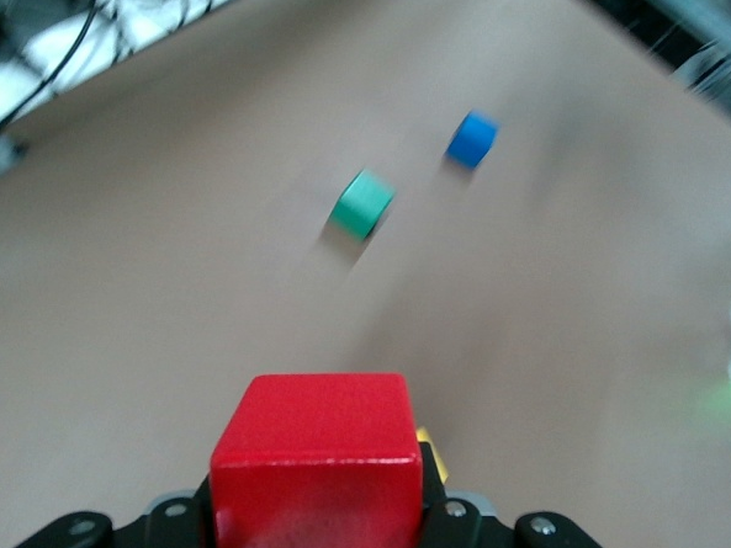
Relative to the camera, the surface at (460, 200) sits at a depth of 69.3 cm.
Subtracting the depth of the surface at (4, 255) from that of the surface at (496, 487) gives 7.2 cm.
Looking through the camera, the surface at (306, 174) is about 60.8 cm away.
As the crow flies, the surface at (306, 174) to the surface at (496, 487) is 42.5 cm.
